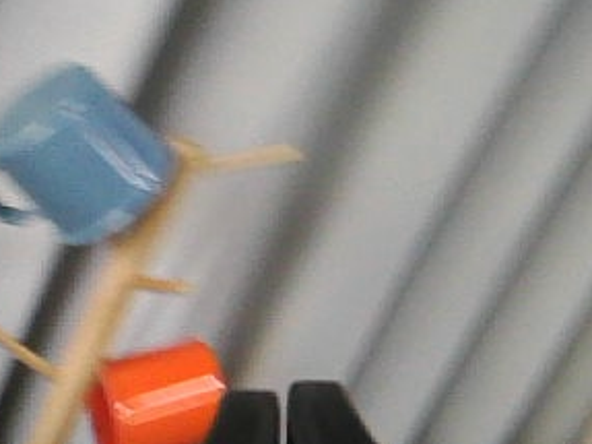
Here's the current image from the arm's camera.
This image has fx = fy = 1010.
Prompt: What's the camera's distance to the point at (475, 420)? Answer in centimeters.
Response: about 94.1 cm

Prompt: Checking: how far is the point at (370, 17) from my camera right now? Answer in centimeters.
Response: about 70.0 cm

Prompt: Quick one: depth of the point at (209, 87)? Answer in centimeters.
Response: about 66.2 cm

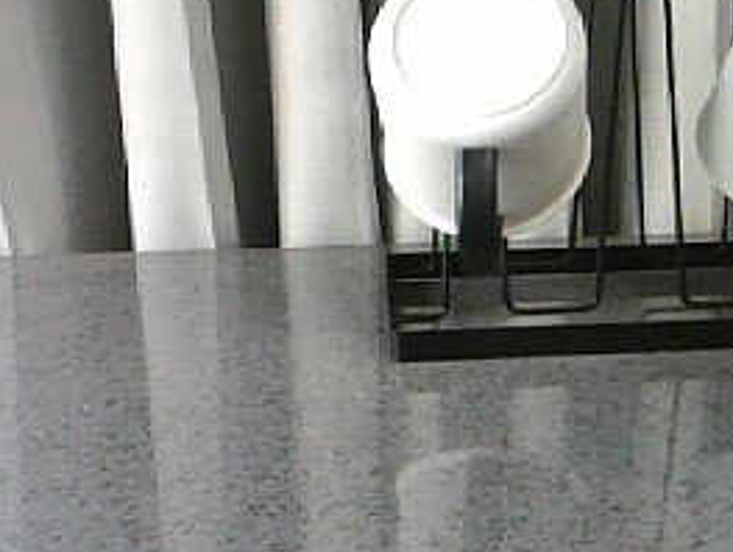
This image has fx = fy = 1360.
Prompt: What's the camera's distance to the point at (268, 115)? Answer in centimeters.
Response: about 79.1 cm

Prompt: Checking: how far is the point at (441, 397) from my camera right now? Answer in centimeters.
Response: about 54.4 cm

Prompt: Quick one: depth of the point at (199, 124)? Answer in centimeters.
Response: about 75.3 cm

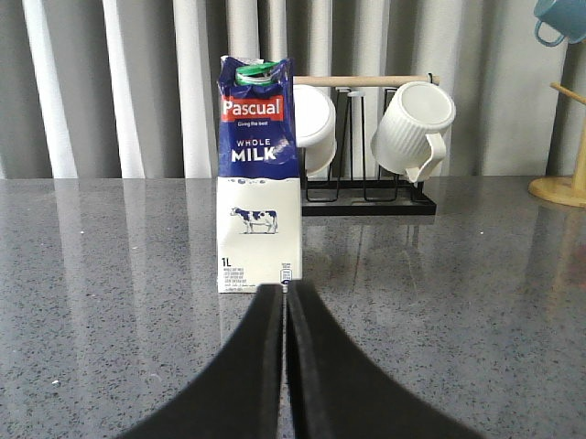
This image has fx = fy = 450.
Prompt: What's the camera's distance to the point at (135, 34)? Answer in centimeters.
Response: about 68.8 cm

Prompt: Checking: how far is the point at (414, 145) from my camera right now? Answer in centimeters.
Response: about 54.6 cm

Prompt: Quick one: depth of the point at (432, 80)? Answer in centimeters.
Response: about 60.1 cm

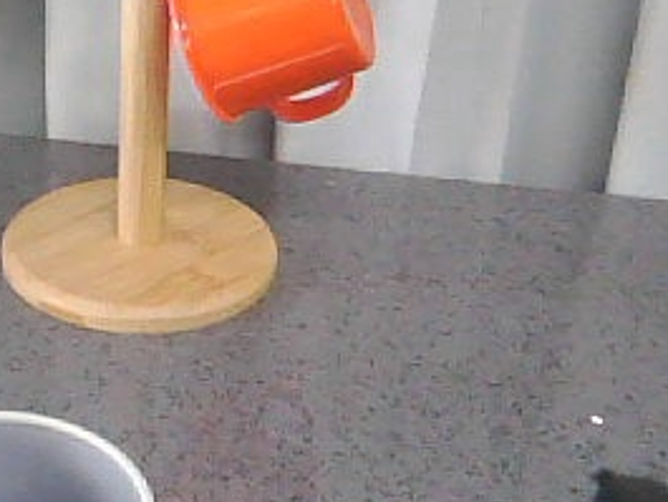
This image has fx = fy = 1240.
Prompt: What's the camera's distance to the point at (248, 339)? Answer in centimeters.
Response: about 54.2 cm

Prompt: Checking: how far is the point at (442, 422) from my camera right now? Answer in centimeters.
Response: about 50.5 cm

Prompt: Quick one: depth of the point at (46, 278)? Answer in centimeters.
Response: about 54.8 cm

